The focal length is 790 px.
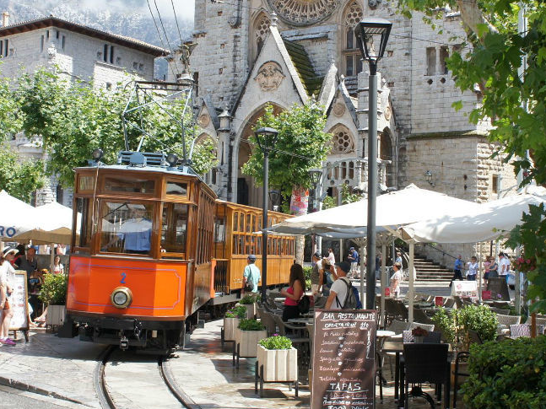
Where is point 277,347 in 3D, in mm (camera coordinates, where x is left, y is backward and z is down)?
(-57, -10055, 1801)

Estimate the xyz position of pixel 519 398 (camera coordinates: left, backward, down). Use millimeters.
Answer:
(-1811, -5746, 1427)

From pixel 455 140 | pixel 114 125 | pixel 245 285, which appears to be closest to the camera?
pixel 245 285

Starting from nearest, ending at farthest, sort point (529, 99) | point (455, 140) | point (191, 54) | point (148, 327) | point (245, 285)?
point (529, 99) < point (148, 327) < point (245, 285) < point (455, 140) < point (191, 54)

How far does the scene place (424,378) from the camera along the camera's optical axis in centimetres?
871

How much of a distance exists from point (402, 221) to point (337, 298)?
1.51 m

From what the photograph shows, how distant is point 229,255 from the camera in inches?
812

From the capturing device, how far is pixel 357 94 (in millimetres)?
34783

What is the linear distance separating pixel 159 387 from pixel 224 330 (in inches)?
173

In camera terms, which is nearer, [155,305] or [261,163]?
[155,305]

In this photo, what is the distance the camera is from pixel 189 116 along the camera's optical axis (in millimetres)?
30943

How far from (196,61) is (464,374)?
107 feet

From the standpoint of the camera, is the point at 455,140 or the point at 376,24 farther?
the point at 455,140

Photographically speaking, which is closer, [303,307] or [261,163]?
[303,307]

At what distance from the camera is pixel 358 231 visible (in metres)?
13.2

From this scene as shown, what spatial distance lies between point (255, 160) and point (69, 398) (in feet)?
68.5

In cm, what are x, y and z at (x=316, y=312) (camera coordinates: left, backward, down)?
(-48, -862, 117)

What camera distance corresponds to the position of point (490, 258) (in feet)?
92.0

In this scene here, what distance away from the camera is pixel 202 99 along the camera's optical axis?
3769 cm

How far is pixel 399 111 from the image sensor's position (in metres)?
33.8

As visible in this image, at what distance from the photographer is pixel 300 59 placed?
121 feet

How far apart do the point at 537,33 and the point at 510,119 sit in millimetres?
799

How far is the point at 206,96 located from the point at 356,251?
1182cm
